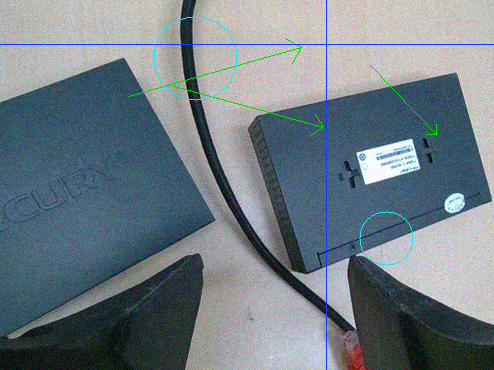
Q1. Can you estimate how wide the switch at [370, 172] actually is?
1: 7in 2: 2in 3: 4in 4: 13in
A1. 3

